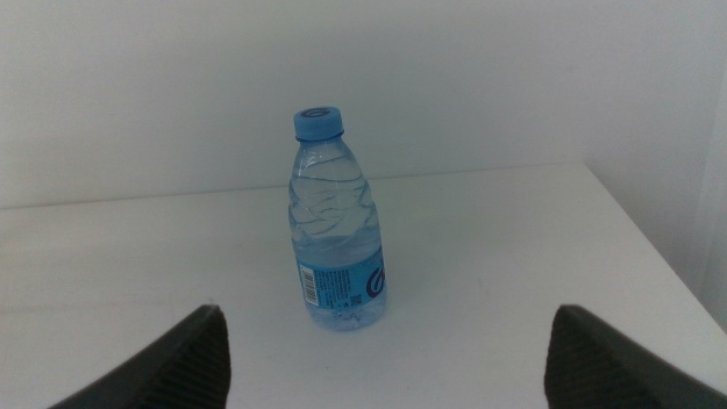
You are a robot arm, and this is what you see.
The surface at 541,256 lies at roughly 18.1 inches from the camera.
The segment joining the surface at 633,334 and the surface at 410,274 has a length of 6.8 inches.
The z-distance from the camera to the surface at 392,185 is 25.0 inches.
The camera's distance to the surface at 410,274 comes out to 17.8 inches.
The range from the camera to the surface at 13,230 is 24.3 inches.
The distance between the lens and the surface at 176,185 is 26.3 inches.
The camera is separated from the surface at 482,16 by 22.1 inches.
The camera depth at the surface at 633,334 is 14.2 inches.
